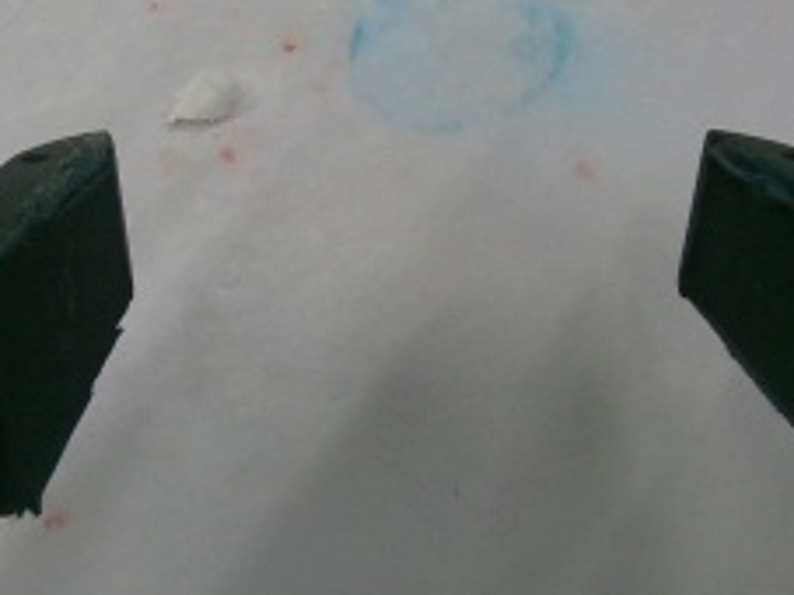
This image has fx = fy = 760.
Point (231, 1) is 0 millimeters above the table.
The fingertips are 29 millimeters off the table.
